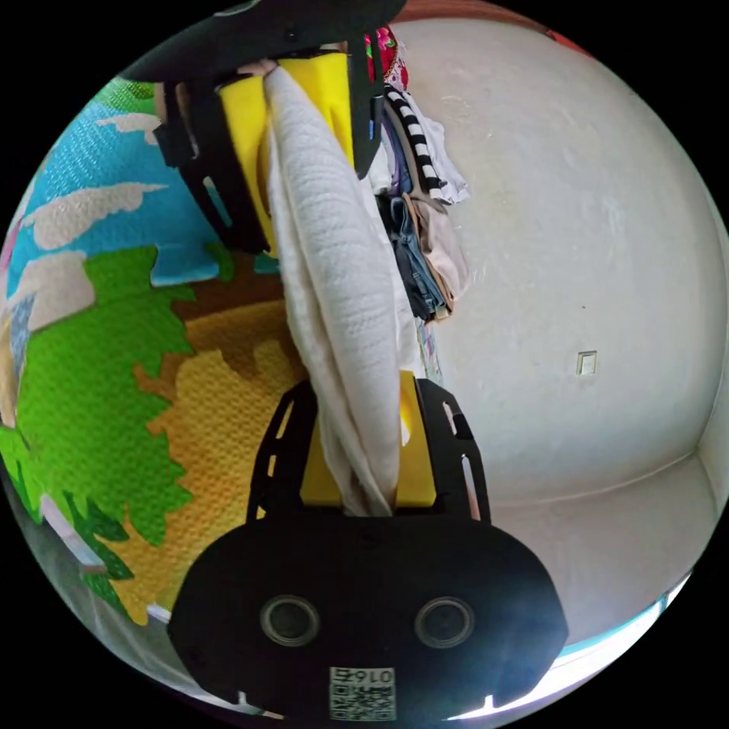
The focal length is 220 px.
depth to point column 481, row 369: 120.9 cm
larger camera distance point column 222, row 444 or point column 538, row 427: point column 538, row 427
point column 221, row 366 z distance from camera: 15.2 cm
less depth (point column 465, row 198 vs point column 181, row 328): point column 181, row 328
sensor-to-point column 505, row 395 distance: 120.9 cm
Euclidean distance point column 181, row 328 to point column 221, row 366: 4.4 cm
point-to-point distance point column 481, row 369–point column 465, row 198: 95.6 cm
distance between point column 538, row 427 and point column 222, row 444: 175.6 cm
